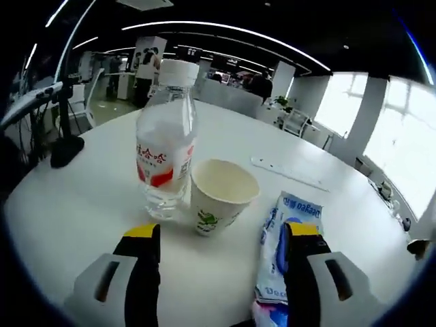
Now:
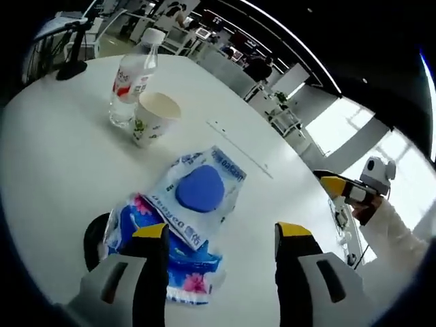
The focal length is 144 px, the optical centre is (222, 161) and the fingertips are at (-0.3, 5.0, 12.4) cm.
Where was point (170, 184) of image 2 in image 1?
[271, 265]
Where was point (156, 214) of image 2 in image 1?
[281, 306]
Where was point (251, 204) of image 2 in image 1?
[335, 235]
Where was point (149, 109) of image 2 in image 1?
[221, 198]
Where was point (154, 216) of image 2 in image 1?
[281, 309]
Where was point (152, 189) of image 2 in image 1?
[258, 281]
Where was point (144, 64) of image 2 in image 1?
[182, 127]
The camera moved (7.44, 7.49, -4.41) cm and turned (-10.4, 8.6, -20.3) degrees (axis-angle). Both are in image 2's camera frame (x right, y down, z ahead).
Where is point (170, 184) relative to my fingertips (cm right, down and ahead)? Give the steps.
Same point in image 1: (271, 265)
Lens distortion: too large to triangulate
Depth ≈ 20.6 cm
Right of the camera ≈ -7.8 cm
Down from the camera ≈ 3.5 cm
From the fingertips = (right, down, depth) − fingertips = (-7.8, 3.5, 20.6) − (-0.3, 5.0, 12.4) = (-7.5, -1.5, 8.2) cm
Would closing now pinch that exact spot? no
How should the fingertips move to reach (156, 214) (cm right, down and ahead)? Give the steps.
Same point in image 1: (281, 306)
Lens distortion: too large to triangulate
Depth ≈ 15.3 cm
Right of the camera ≈ -8.0 cm
Down from the camera ≈ 6.4 cm
From the fingertips = (right, down, depth) − fingertips = (-8.0, 6.4, 15.3) − (-0.3, 5.0, 12.4) = (-7.7, 1.4, 2.9) cm
Would closing now pinch that exact spot? no
